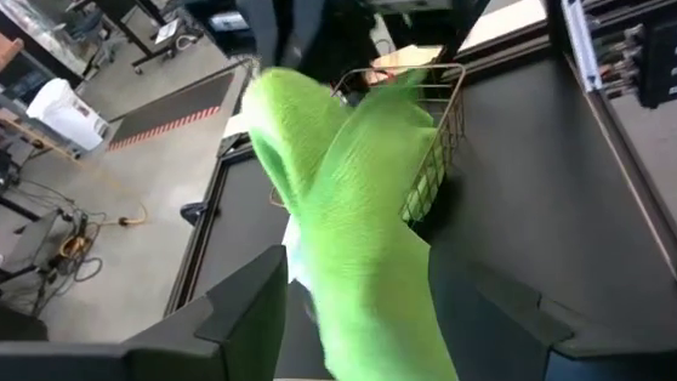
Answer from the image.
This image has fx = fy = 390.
[request] camera-to-surface at <107, 257> minus camera-to-surface at <493, 215>?
[reply] 210.3 cm.
[request] Does the surface at <70, 136> sit beyond the 300 cm mark from the camera? (Y/N)
[reply] Y.
[request] For the surface at <443, 277> and the surface at <549, 302>, how much farther from the camera is the first?
[reply] 2.4 cm.
[request] What's the range from the camera to the surface at <630, 197>?
[reply] 48.0 cm.
[request] Please tell me the depth of the surface at <16, 271> as seen from the camera.
[reply] 287.3 cm.
[request] Estimate the distance that separates the surface at <549, 302> and the surface at <70, 136>.
[reply] 474.2 cm.
